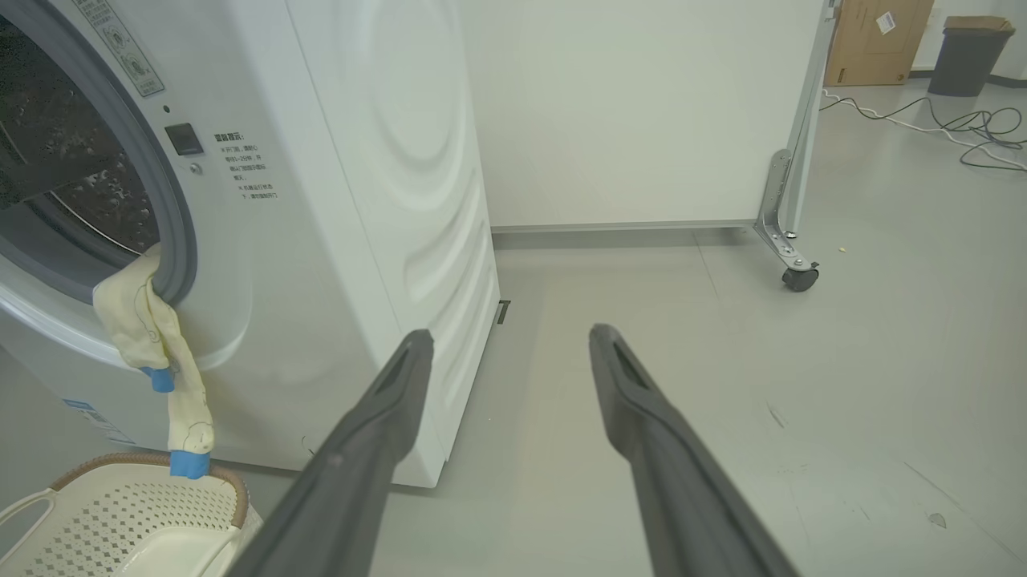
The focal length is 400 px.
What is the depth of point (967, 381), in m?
0.584
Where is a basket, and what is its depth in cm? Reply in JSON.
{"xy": [133, 522], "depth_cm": 48.6}
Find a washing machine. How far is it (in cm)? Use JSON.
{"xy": [241, 131], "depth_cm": 24.9}
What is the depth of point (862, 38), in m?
1.926
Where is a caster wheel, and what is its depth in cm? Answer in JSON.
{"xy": [797, 279], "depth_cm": 79.7}
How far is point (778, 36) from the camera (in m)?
0.710
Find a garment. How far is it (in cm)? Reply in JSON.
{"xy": [137, 317], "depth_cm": 38.5}
